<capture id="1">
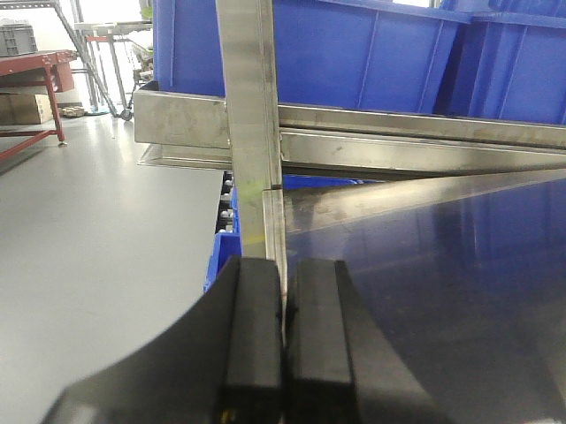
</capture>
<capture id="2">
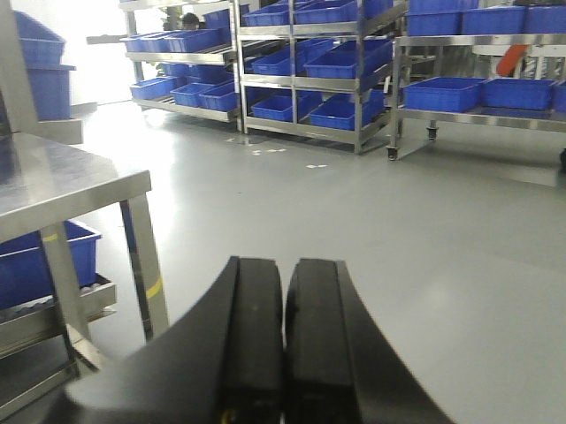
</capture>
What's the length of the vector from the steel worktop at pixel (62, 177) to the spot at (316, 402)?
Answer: 70.2 cm
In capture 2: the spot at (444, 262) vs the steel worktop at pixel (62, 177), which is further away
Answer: the spot at (444, 262)
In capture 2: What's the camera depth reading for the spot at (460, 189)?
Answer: 256.8 cm
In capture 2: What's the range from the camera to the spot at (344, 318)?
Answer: 8.9 cm
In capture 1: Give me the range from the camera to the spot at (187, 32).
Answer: 59.5 cm
